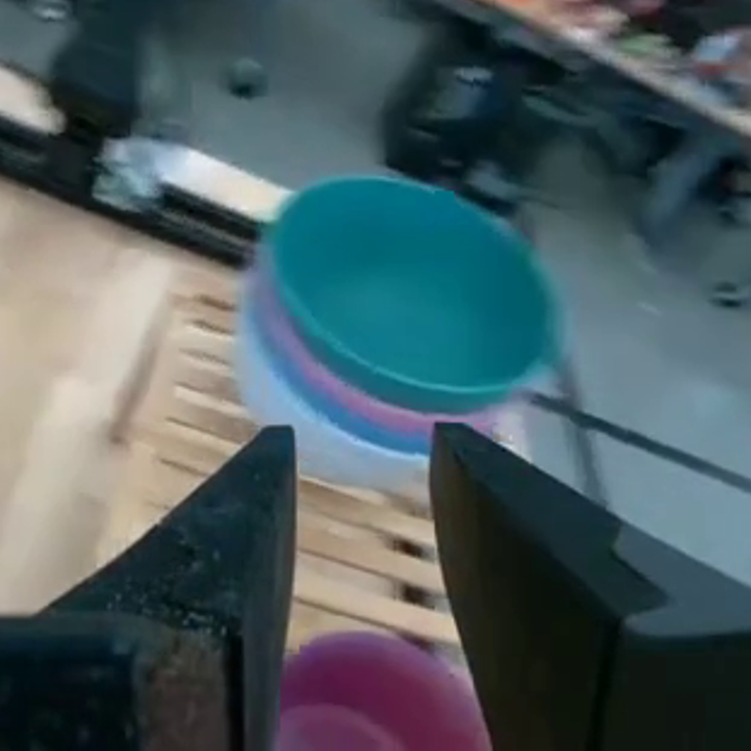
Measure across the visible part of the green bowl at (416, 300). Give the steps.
True span ≈ 14.6 cm
Opposite edges: (283, 209), (532, 375)
Span in the image = √((532 − 283)² + (375 − 209)²) = 299 px
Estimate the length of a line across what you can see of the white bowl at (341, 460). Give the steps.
True span ≈ 10.1 cm
Opposite edges: (235, 349), (394, 491)
Span in the image = √((394 − 235)² + (491 − 349)²) = 213 px
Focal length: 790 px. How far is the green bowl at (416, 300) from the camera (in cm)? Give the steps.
Distance = focal length × true span / span in the image = 790 × 14.6 / 299 = 38.6 cm
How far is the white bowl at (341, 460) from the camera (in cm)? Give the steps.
Distance = focal length × true span / span in the image = 790 × 10.1 / 213 = 37.5 cm
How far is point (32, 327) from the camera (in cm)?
63.8
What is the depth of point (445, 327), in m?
0.408
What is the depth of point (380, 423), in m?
0.341
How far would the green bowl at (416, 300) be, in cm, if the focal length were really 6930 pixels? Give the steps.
Distance = focal length × true span / span in the image = 6930 × 14.6 / 299 = 338.4 cm
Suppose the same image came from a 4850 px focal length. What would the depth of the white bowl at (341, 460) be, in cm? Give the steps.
Distance = focal length × true span / span in the image = 4850 × 10.1 / 213 = 230.0 cm
